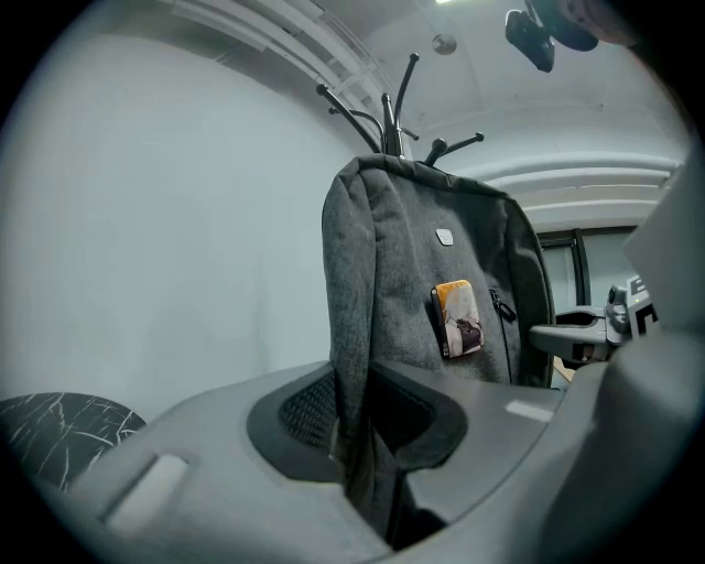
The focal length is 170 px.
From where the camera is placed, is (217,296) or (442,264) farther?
(217,296)

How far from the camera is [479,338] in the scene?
13.2 centimetres

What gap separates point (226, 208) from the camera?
2.028 feet

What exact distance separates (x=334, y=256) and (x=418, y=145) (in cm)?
221.1

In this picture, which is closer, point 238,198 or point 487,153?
point 238,198

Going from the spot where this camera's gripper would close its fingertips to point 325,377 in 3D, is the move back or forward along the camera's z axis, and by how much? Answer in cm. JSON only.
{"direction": "back", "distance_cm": 2.8}

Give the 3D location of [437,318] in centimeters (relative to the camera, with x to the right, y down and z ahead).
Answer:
(7.6, 3.4, 13.6)

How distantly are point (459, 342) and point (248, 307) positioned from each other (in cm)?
78.9

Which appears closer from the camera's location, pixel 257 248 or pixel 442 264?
pixel 442 264

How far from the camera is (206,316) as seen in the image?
0.520 meters

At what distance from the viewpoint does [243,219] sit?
2.231 feet

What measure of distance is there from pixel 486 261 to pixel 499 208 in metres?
0.079

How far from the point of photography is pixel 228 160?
0.604 meters

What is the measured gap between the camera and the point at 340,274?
10.8cm

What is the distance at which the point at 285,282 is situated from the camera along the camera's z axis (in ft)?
2.743

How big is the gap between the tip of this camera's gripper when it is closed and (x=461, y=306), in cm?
10.1

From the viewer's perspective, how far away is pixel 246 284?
26.60 inches

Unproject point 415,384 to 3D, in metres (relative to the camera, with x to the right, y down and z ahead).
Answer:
(0.029, 0.048, 0.065)

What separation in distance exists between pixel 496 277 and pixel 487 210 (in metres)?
0.090

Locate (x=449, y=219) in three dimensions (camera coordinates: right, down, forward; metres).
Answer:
(0.118, -0.073, 0.178)

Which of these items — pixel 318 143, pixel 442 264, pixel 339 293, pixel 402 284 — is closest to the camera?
pixel 339 293

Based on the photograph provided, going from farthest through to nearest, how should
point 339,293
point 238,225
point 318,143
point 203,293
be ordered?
point 318,143, point 238,225, point 203,293, point 339,293

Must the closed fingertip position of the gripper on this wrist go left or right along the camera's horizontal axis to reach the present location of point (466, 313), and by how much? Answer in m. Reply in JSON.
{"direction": "right", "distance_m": 0.099}

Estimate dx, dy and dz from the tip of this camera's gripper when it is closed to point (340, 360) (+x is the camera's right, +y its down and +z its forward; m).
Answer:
(-0.015, -0.005, -0.015)

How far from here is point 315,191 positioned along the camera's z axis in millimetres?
1054

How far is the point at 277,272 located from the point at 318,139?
1.143 meters

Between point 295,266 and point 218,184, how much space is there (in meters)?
0.568
